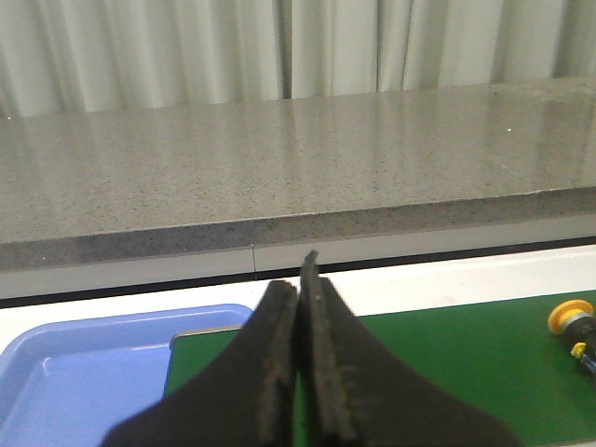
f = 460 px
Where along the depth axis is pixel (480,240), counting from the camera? 638 millimetres
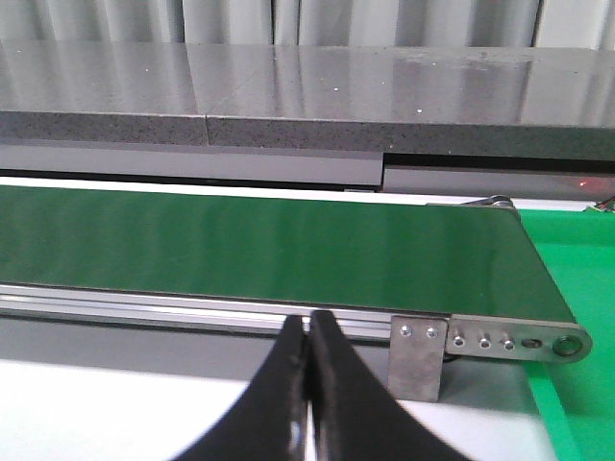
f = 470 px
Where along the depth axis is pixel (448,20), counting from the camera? 1119 millimetres
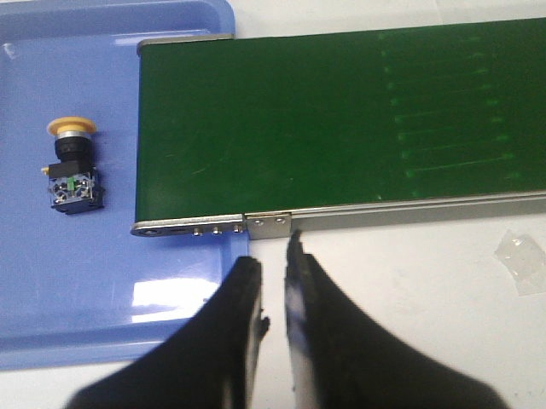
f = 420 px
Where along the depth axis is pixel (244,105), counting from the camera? 324 millimetres
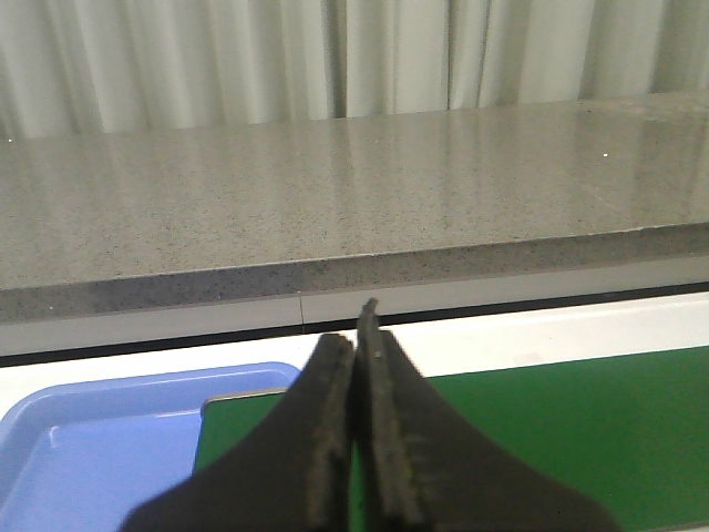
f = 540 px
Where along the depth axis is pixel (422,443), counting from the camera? 74 millimetres
